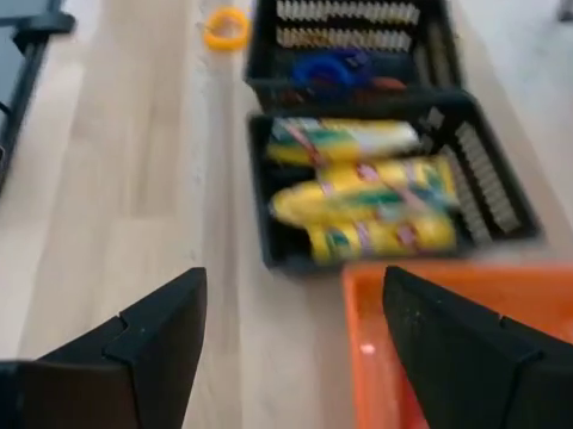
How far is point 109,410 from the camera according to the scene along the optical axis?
0.165 feet

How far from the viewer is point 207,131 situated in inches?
12.57

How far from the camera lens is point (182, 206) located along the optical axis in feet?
0.930

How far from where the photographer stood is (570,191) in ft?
0.986

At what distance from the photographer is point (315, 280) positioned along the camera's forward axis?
0.853 feet

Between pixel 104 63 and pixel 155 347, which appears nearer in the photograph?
pixel 155 347

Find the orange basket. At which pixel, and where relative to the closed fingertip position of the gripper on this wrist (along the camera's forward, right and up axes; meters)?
(541,292), offset (0.111, 0.137, -0.024)

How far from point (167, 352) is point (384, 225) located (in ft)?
0.632

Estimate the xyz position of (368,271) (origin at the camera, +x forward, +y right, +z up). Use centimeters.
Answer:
(20.4, 4.2, -2.9)

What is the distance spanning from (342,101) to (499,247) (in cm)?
14.2

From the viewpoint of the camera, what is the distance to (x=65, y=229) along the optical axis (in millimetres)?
271

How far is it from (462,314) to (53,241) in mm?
277

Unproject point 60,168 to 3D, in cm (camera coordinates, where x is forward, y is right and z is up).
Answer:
(29.6, -18.2, 3.7)

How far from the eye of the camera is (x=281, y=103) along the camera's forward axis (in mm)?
295

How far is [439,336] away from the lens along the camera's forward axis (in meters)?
0.080

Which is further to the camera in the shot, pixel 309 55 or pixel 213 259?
pixel 309 55

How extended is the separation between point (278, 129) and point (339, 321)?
4.98 inches
